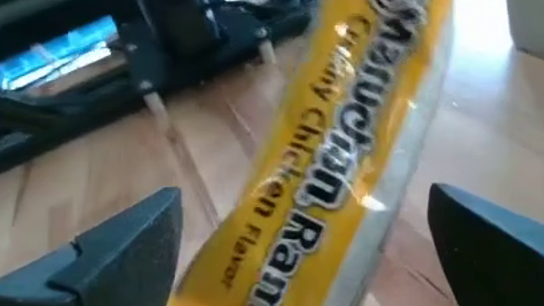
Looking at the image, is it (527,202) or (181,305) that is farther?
(527,202)

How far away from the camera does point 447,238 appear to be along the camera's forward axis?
3.86 inches

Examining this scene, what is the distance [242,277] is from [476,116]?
8.08 inches

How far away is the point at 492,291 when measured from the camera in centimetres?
8.2

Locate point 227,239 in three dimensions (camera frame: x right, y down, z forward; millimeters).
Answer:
(-9, 18, 92)

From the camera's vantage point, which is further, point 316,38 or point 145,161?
point 145,161

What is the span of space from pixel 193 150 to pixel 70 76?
0.236 metres

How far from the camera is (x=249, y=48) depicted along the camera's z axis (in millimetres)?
371

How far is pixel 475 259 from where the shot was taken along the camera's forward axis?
0.087 metres

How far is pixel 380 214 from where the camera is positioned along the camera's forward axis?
0.306 ft

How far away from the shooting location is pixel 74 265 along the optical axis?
0.067 m

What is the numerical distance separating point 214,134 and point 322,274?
233 mm

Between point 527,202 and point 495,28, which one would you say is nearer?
point 527,202

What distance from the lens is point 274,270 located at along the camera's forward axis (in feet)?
0.295

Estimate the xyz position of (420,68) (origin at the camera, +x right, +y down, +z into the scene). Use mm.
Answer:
(34, -19, 97)

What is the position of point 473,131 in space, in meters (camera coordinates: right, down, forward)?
(0.112, -0.012, 0.240)

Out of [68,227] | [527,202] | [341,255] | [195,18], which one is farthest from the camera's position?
[195,18]

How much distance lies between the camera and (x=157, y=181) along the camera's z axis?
0.290 m

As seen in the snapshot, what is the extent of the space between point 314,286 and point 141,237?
0.118 ft

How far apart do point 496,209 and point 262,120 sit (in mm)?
229

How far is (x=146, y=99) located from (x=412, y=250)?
0.246 metres

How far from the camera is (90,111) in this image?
14.10 inches

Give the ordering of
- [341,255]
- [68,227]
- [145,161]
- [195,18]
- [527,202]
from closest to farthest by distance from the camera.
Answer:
[341,255]
[527,202]
[68,227]
[145,161]
[195,18]
